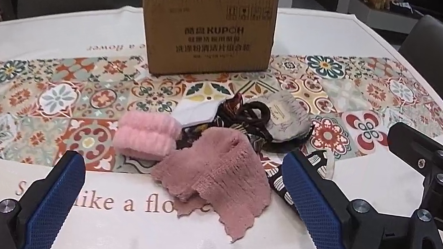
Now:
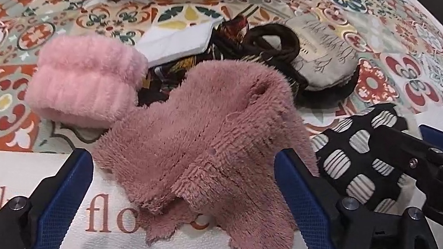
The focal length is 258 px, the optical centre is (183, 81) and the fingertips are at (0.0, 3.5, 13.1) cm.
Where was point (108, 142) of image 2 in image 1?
[161, 166]
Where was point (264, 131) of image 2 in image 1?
[234, 162]
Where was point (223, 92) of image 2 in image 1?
[219, 143]
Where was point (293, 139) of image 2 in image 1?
[251, 168]
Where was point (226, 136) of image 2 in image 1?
[217, 164]
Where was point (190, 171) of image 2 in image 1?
[200, 179]
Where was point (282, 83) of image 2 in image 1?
[245, 140]
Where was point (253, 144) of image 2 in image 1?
[229, 168]
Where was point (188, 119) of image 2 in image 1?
[201, 156]
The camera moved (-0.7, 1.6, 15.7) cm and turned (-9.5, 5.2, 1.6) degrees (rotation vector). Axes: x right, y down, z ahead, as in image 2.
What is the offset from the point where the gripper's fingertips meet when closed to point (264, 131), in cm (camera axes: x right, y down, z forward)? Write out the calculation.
Match in image 1: (234, 162)
Lens distortion: small
Corrected for the turn = (234, 162) rotated by (9.5, -5.2, -1.6) degrees = (210, 115)
Shift in x = 210 − 264 = -54 px
Pixels from centre = 210 − 183 = 27 px
Depth = (focal length × move right − pixels from centre × move ahead) / shift = (258 × (-0.7) − 27 × 15.7) / (-54) = (-180.6 − 423.9) / (-54) = -604.5 / (-54) = 11.2 cm
Right of the camera ≈ 3.7 cm
Down from the camera ≈ 2.3 cm
Offset = (right, down, depth) − fingertips = (3.7, 2.3, 11.2) − (0.0, 3.5, 13.1) = (3.7, -1.2, -1.9) cm
Between the fingers? maybe
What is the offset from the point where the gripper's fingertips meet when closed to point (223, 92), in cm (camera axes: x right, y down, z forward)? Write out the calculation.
Match in image 1: (219, 143)
Lens distortion: small
Corrected for the turn = (219, 143) rotated by (9.5, -5.2, -1.6) degrees = (196, 98)
Shift in x = 196 − 223 = -27 px
Pixels from centre = 196 − 183 = 13 px
Depth = (focal length × move right − pixels from centre × move ahead) / shift = (258 × (-0.7) − 13 × 15.7) / (-27) = (-180.6 − 204.1) / (-27) = -384.7 / (-27) = 14.2 cm
Right of the camera = (x − centre x) × depth / focal length = (223 − 183) × 14.2 / 258 = 2.2 cm
Down from the camera = (y − centre y) × depth / focal length = (92 − 81) × 14.2 / 258 = 0.6 cm
Offset = (right, down, depth) − fingertips = (2.2, 0.6, 14.2) − (0.0, 3.5, 13.1) = (2.2, -2.9, 1.1) cm
Between the fingers? no
